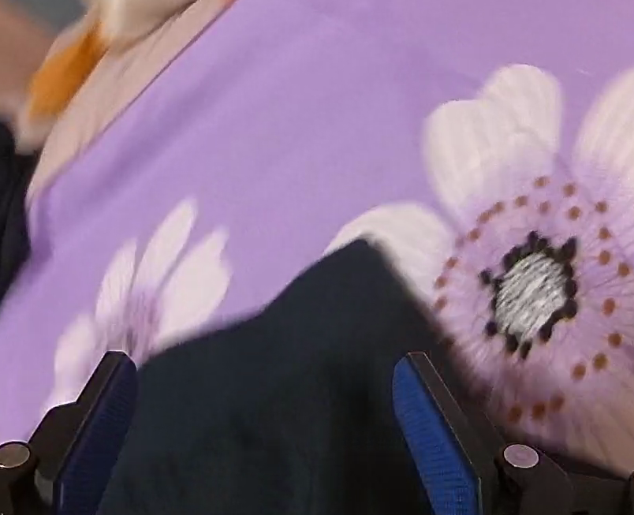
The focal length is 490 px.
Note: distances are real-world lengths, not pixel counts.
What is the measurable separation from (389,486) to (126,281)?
314mm

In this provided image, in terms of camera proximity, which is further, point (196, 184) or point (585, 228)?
point (196, 184)

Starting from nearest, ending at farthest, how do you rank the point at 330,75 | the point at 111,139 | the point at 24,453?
1. the point at 24,453
2. the point at 330,75
3. the point at 111,139

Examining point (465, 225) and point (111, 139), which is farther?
point (111, 139)

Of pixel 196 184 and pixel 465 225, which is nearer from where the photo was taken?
pixel 465 225

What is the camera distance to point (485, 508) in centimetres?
7.2

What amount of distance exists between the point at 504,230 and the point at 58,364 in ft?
1.340

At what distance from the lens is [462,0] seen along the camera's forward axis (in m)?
0.299

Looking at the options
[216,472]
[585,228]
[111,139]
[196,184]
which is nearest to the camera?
[585,228]

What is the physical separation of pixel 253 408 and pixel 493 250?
5.20 inches

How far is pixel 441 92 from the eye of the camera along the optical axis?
0.275m

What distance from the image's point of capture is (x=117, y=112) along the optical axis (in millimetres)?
478

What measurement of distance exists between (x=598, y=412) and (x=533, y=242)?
0.259 feet

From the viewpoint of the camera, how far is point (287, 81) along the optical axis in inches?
15.26

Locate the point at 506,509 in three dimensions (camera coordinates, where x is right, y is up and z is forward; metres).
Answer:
(0.034, -0.043, 0.072)

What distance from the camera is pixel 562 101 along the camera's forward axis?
0.217m

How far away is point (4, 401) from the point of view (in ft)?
1.530

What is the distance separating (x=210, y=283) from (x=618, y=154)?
0.856 ft

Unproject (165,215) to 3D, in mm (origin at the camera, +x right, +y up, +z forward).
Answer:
(-134, 37, 417)

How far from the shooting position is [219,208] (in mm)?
368

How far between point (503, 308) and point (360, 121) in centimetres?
16.9

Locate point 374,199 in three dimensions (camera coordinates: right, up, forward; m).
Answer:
(0.033, 0.032, 0.272)

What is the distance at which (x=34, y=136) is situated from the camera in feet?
2.301
